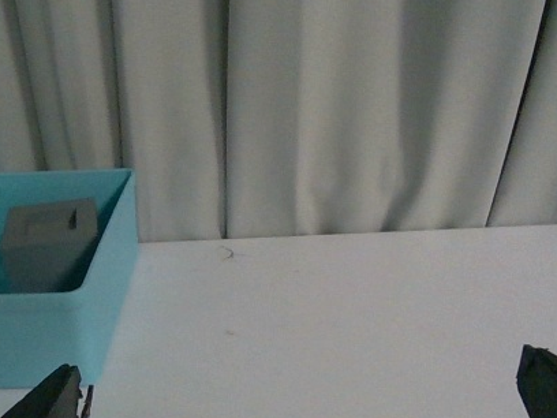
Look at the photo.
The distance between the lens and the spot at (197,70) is 56.6 centimetres.
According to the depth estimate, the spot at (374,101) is 60.5 centimetres from the camera.
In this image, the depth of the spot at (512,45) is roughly 56.4 centimetres.
